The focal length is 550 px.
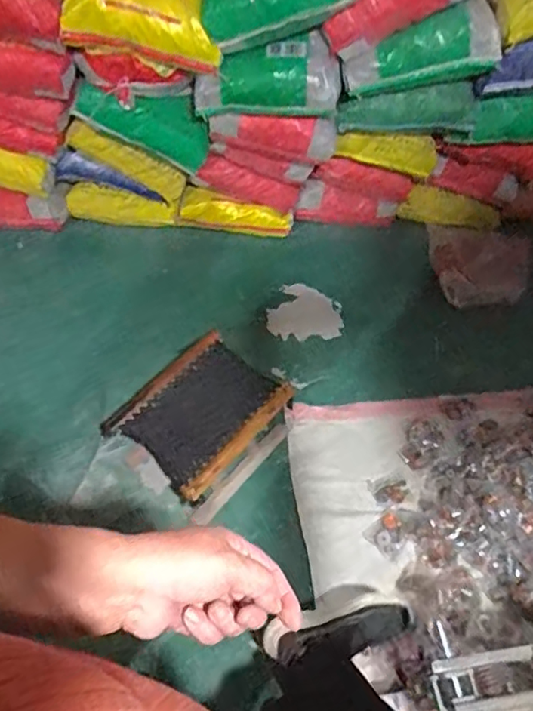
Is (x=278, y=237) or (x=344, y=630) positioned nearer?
(x=344, y=630)

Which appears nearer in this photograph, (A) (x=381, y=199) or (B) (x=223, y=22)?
(B) (x=223, y=22)

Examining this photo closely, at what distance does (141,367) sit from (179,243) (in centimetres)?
50.6

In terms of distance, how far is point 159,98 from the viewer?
56.09 inches

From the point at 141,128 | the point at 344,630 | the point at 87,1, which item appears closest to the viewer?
the point at 344,630

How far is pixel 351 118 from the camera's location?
57.13 inches

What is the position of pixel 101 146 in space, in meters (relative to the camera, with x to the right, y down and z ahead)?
(-0.472, -0.597, 1.576)

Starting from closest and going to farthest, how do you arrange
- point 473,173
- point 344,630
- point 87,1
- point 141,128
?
point 344,630 → point 87,1 → point 141,128 → point 473,173

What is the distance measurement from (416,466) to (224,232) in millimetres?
975

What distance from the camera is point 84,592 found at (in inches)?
13.43

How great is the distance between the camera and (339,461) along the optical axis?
141.9 cm

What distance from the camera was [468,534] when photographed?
1290 millimetres

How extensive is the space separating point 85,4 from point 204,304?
816 millimetres

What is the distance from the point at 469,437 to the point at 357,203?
85.2 cm

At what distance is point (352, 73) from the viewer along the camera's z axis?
1.32 metres

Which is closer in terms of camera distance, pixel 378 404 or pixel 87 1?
pixel 87 1

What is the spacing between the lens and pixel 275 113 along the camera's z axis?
4.569 ft

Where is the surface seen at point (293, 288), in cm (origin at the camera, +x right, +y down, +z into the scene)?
(8.4, -21.0, 173.4)

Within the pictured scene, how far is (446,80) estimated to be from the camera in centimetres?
135.8

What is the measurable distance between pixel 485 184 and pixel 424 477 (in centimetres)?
96.4

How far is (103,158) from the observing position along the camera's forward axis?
1.61 meters

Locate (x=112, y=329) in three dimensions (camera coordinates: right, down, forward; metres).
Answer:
(-0.485, -0.082, 1.731)

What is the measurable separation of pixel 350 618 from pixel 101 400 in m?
0.89
